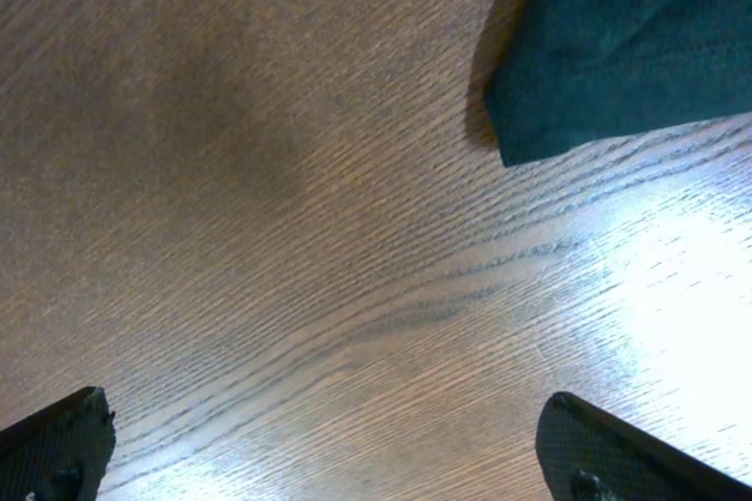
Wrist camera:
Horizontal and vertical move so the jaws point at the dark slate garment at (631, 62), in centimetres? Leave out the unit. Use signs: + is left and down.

(-9.5, -6.4)

